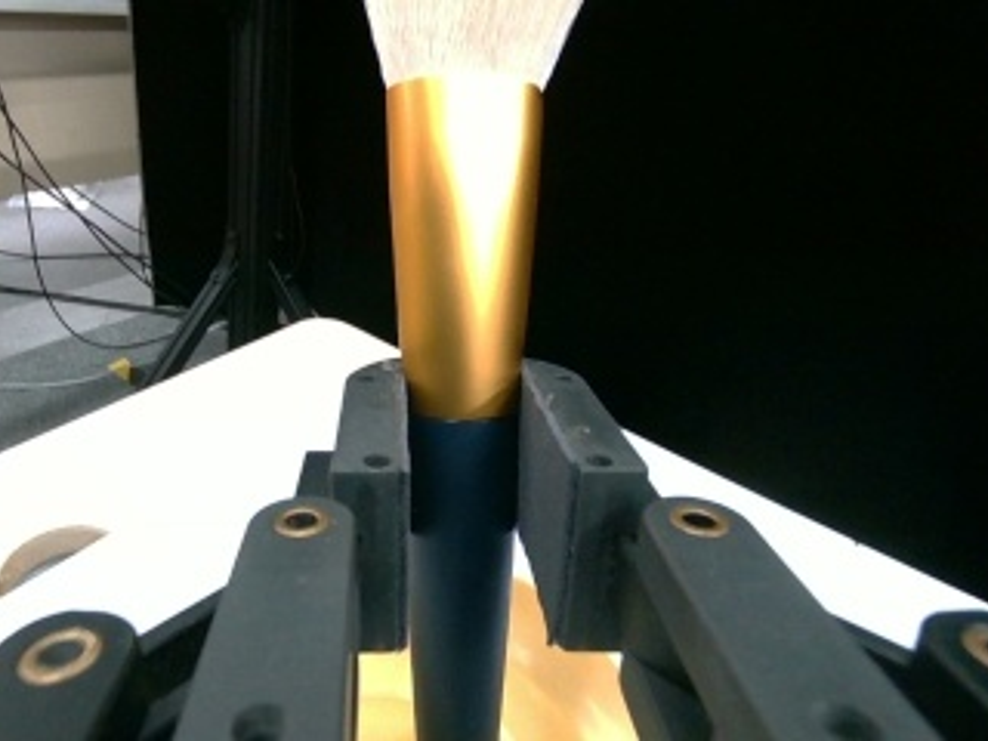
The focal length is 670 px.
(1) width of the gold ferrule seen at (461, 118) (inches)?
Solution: Around 0.7 inches, I'd say.
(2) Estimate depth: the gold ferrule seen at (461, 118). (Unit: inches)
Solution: Depth: 3.2 inches.
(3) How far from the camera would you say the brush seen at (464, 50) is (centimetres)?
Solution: Roughly 7.9 centimetres from the viewpoint.
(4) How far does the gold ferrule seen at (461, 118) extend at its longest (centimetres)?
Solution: I'd say 4.2 centimetres.
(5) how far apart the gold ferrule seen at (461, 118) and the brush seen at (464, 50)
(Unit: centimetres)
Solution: Somewhere around 0.8 centimetres.
